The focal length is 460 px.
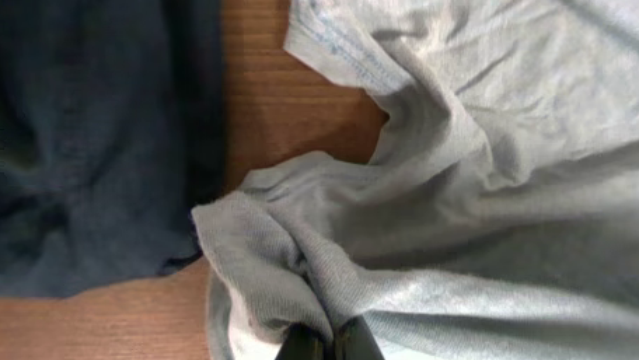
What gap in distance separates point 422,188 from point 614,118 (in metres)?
0.10

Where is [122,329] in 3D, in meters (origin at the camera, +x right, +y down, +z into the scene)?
(-0.101, 0.077, 0.238)

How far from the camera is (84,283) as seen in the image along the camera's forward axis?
197mm

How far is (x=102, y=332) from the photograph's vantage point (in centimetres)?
23.9

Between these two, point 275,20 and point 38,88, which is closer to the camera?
point 38,88

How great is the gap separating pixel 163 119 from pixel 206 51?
39 mm

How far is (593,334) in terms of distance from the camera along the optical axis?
207mm

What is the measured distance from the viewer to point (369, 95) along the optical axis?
0.22 meters

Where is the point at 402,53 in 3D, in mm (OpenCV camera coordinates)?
(38, -57, 202)

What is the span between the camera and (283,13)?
0.22 m

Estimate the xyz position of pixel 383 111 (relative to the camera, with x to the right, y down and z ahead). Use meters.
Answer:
(0.031, -0.034, 0.221)

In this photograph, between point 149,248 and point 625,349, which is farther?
point 625,349

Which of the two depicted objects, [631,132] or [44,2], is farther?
[631,132]

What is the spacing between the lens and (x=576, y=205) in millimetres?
212

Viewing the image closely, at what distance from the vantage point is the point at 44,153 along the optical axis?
19.4 cm

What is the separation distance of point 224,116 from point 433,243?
11.7 cm

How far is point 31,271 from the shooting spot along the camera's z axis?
0.639ft

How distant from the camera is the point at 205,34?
20.4 centimetres

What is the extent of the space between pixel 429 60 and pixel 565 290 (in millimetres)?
127

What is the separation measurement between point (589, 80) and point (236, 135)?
6.80 inches

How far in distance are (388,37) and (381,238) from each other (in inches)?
3.69
